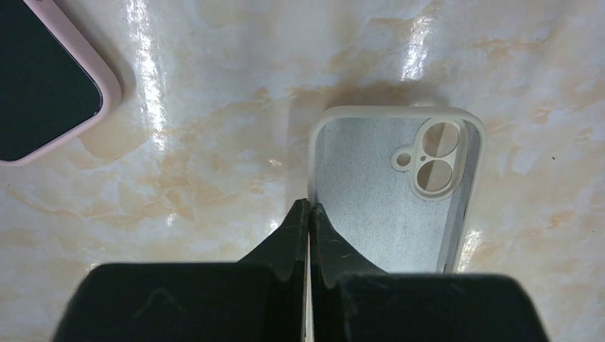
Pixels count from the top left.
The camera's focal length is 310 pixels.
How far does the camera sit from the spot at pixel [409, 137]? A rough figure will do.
6 inches

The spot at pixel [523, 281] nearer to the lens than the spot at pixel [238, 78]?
no

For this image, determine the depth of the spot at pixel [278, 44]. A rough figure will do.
5 inches

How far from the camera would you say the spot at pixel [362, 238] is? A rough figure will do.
7 inches

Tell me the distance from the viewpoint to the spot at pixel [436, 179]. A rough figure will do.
6 inches

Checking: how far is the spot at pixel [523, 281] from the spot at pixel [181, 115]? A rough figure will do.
10 inches

